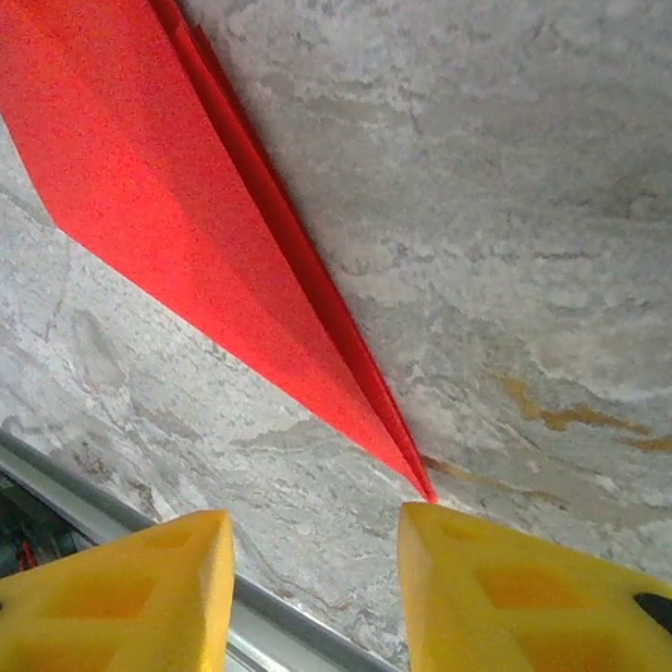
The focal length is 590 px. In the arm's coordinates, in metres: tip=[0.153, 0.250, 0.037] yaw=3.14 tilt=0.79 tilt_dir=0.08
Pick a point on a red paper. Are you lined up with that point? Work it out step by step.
Red paper: pixel (144, 154)
Spot straight below the gripper: (403, 462)
Gap right in the picture: about -0.069 m
Gap up in the picture: about 0.046 m
Picture right, in the arm's axes = (cos(yaw), sin(yaw)) = (cos(3.14), sin(3.14)) = (-1.000, 0.002)
Picture up, in the arm's axes = (-sin(yaw), cos(yaw)) = (-0.002, -1.000)
Move = gap right * picture right + gap up * picture up = -0.069 * (-1.000, 0.002) + 0.046 * (-0.002, -1.000) = (0.069, -0.046) m
New position = tip + move = (0.153, 0.250) + (0.069, -0.046) = (0.222, 0.204) m
Distance to move = sqrt(0.069^2 + (-0.046)^2) = 0.083 m
Lined up (within 0.02 m)? 0.083 >= 0.02, so no
